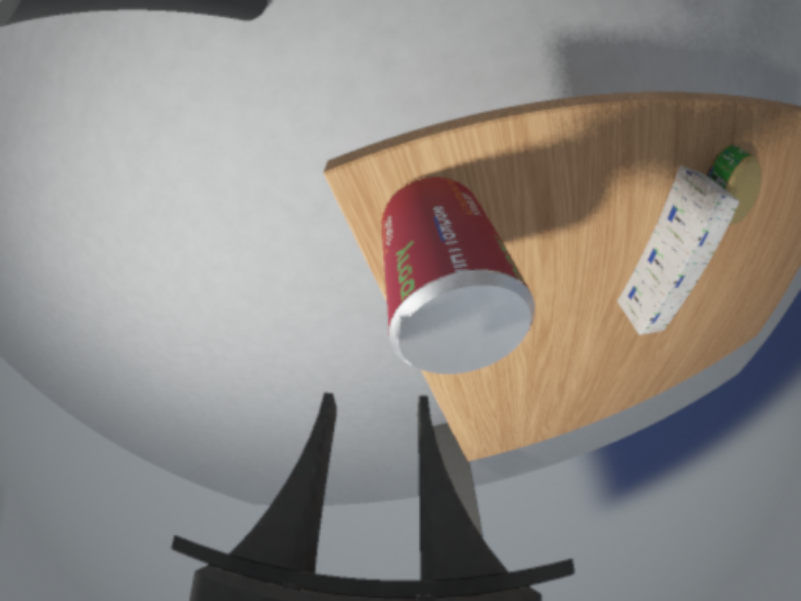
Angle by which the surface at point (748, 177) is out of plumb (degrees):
90
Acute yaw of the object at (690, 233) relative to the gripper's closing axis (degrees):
90
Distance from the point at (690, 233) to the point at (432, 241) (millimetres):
253
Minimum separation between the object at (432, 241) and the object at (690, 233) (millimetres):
198
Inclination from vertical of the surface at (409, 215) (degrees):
0
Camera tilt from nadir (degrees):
44
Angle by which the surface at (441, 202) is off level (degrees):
90
